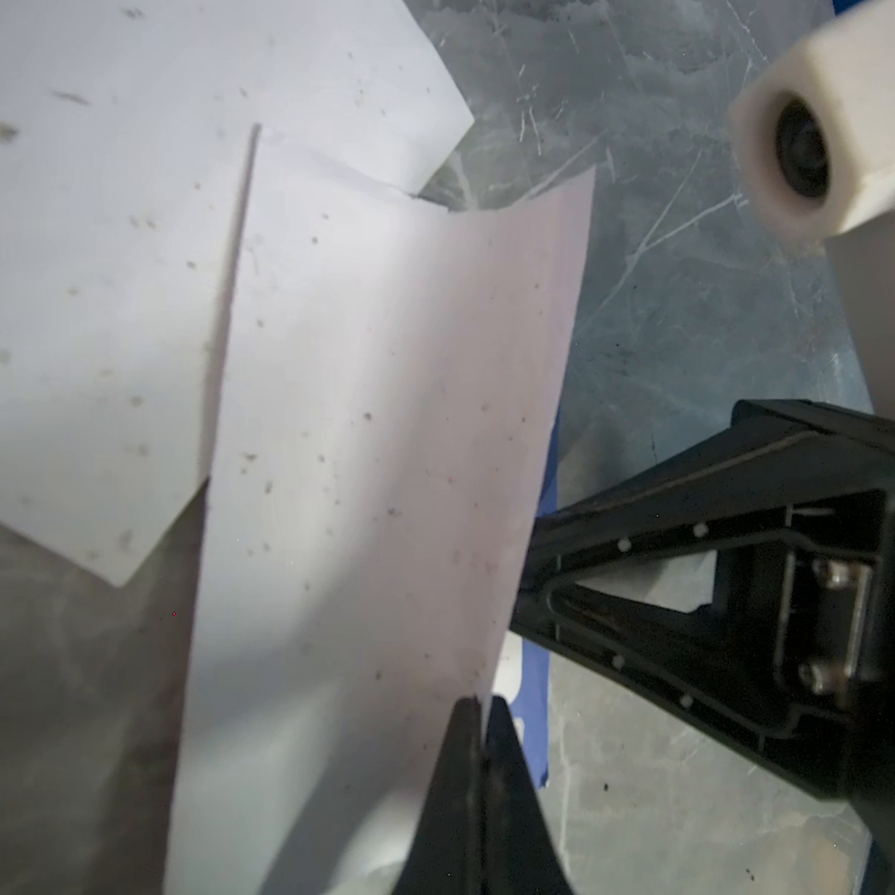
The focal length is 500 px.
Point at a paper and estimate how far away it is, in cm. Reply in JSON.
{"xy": [403, 309], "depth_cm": 10.9}
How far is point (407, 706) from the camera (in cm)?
10.0
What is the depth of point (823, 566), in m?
0.102
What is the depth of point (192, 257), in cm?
8.7
